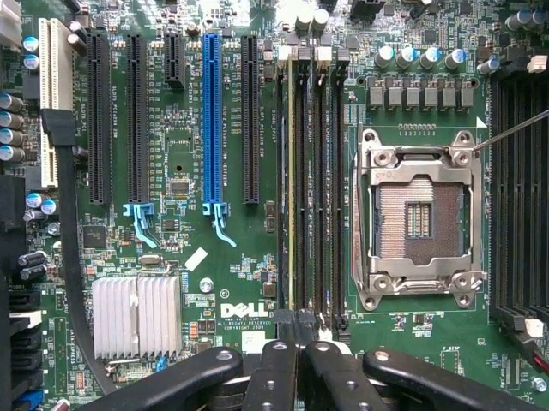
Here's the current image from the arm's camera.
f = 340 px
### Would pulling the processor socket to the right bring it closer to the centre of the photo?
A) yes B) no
B

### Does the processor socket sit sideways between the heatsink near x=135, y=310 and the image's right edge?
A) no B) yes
B

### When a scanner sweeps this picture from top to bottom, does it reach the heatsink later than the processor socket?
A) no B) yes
B

